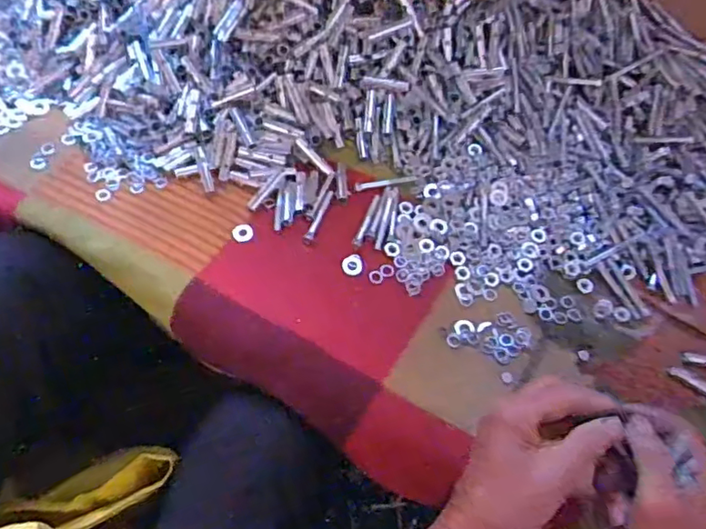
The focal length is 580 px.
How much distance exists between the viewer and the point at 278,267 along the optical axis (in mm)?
484

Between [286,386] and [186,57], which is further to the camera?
[186,57]

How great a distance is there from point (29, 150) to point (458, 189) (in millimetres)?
394

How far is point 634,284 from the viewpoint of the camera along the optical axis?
493 mm

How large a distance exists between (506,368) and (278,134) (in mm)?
285

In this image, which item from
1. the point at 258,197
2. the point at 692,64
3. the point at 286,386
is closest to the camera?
the point at 286,386

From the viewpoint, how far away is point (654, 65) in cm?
57.1

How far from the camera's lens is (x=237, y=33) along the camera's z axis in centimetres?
54.8

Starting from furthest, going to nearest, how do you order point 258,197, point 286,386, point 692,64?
1. point 692,64
2. point 258,197
3. point 286,386

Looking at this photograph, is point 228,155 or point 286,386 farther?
point 228,155

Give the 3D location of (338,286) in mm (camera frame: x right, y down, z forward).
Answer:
(-12, 18, 479)

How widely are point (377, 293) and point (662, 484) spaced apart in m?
0.239

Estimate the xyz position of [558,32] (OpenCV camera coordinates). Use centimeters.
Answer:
(20.2, -22.9, 56.9)

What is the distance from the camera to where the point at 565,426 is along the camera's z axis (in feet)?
1.161

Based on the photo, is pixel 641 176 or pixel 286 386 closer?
pixel 286 386

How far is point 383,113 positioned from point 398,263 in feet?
0.494

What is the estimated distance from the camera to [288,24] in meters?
0.539

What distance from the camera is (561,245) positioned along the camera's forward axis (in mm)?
505

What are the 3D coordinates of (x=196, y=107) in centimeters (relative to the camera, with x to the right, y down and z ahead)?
(-14.1, -14.1, 51.9)

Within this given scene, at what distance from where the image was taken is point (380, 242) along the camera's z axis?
50.0cm

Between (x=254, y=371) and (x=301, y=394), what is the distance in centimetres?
4.5

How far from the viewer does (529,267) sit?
1.640ft

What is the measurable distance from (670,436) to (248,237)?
13.61 inches
